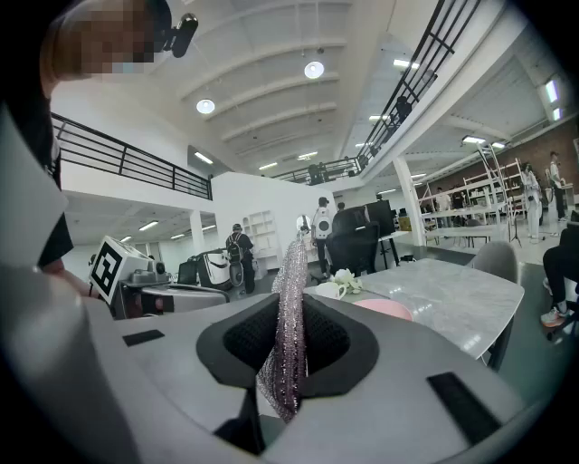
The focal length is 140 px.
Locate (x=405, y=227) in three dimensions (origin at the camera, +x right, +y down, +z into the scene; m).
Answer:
(3.611, -0.007, 3.601)

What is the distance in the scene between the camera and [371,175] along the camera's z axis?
411.5 cm

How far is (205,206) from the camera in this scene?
155.02 inches

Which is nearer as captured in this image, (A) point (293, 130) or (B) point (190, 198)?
(B) point (190, 198)

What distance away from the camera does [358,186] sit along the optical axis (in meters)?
4.849

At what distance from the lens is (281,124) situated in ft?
14.473

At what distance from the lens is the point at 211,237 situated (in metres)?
4.353

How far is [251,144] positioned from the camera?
4983 millimetres

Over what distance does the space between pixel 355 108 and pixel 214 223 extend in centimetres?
598.7

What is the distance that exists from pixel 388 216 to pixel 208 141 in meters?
5.719

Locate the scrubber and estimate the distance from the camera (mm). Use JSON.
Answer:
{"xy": [290, 308], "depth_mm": 91}

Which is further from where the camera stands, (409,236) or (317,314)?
(409,236)

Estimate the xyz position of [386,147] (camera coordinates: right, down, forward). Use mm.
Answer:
(2460, -2061, 2825)

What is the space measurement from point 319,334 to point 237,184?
4.711 metres

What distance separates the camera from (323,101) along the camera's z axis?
146.12 inches

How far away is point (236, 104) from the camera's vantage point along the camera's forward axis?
3.482m

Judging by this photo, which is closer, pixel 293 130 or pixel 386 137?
pixel 386 137

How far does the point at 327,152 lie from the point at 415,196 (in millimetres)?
3963
